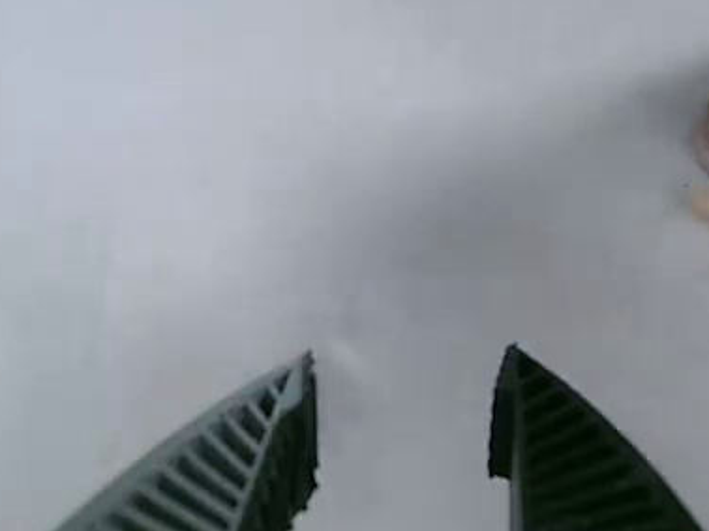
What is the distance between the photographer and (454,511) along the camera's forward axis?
19.7 cm

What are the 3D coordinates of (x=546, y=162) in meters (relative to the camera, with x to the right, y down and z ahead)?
(0.052, -0.028, 0.227)

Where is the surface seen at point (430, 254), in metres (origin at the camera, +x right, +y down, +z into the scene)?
(0.020, -0.003, 0.224)

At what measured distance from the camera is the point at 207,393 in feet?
0.740

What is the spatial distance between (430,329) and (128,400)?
8.3cm

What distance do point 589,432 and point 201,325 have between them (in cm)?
14.6

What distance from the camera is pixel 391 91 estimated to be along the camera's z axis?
9.82 inches

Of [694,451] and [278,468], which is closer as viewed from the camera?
[278,468]

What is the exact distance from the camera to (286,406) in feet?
0.377

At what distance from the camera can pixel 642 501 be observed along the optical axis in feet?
0.301

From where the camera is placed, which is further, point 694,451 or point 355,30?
point 355,30

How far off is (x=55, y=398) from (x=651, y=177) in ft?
0.554

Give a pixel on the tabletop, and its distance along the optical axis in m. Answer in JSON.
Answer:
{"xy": [135, 53], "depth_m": 0.279}

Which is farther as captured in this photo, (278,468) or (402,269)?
(402,269)

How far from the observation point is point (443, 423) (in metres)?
0.206

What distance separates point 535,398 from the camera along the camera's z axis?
11.4cm

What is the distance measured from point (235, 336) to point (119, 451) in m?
0.041

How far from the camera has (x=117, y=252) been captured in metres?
0.247
